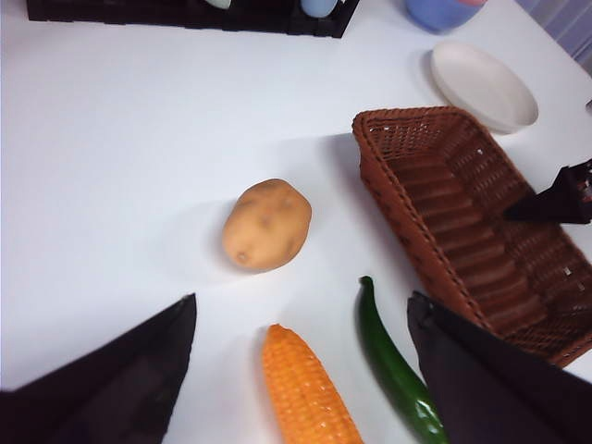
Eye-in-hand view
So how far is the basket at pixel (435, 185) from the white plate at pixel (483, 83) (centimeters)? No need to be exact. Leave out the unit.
33
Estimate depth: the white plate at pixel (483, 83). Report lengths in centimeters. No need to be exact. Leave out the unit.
71
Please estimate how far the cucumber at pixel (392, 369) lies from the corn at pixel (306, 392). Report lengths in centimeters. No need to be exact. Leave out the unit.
9
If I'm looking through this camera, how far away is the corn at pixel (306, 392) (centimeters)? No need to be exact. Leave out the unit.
27
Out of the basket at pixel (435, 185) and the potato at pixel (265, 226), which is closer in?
potato
